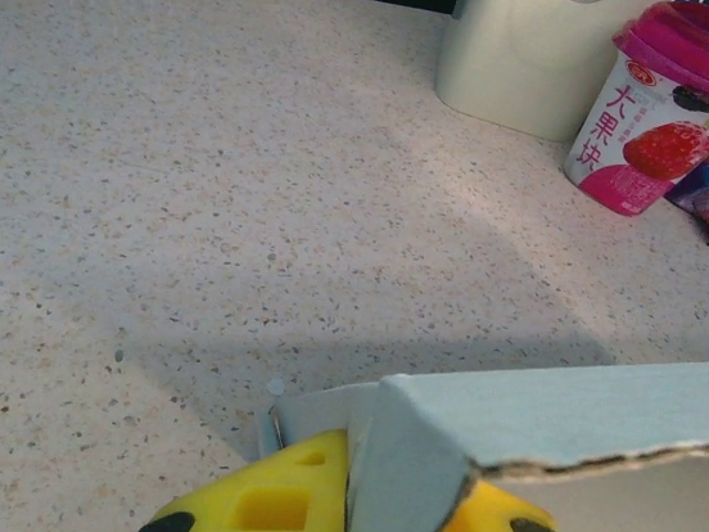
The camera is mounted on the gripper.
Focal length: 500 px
pixel x=231, y=41 depth estimate:
0.383 m
dist pixel x=350, y=129 to pixel x=103, y=354:
0.217 m
pixel x=337, y=483 distance to camera:
0.070 m
